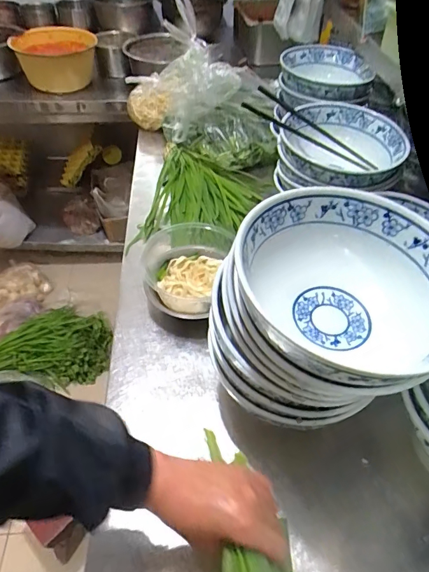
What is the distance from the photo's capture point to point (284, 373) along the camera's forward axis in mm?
395

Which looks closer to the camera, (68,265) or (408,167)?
(408,167)

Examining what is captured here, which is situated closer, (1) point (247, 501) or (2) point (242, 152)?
(1) point (247, 501)

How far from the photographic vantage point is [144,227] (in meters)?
0.799

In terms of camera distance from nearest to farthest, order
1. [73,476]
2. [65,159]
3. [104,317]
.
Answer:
[73,476]
[104,317]
[65,159]

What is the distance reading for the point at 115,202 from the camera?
167.1 centimetres

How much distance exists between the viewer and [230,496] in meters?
0.344

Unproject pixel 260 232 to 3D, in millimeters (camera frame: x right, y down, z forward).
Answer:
(45, -52, 404)

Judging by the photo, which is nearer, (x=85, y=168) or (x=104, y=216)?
(x=104, y=216)

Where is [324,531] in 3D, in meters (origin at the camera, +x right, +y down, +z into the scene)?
(0.125, 0.277, 0.465)

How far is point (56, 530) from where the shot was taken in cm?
89.7

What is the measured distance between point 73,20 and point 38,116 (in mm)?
488

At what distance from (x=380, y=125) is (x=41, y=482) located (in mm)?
724

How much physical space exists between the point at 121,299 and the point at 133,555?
36.4 centimetres

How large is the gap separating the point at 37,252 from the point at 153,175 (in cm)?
103.0

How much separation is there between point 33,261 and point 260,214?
1.649 m

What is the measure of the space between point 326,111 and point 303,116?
0.137 ft

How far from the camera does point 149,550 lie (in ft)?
1.476

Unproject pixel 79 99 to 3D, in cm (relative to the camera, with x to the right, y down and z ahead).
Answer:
(-41.9, -57.8, 127.4)

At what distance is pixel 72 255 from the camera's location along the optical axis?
5.896ft

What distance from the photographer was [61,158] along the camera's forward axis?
2.044 metres

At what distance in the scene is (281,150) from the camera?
682 millimetres

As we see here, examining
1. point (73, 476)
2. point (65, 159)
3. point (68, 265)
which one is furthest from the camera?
point (65, 159)
